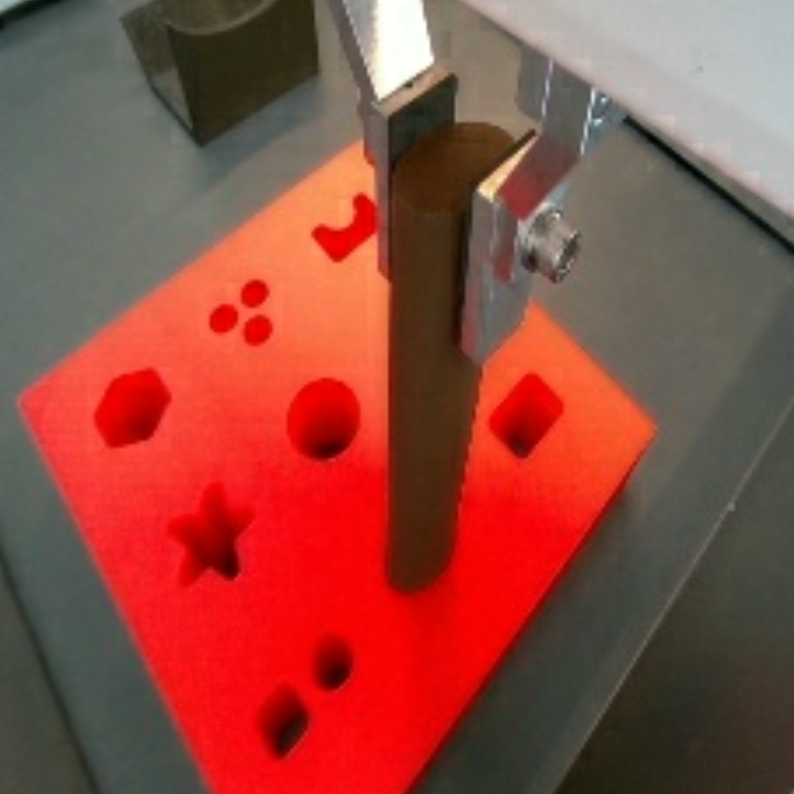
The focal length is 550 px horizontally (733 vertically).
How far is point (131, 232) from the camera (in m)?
0.39
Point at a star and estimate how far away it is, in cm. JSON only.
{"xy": [215, 533], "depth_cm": 26.3}
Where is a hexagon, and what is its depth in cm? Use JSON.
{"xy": [131, 403], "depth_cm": 28.8}
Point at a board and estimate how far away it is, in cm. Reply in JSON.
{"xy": [117, 508], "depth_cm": 24.9}
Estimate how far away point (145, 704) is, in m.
0.26
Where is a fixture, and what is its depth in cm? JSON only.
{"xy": [229, 54], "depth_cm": 41.0}
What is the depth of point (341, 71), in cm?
47.7
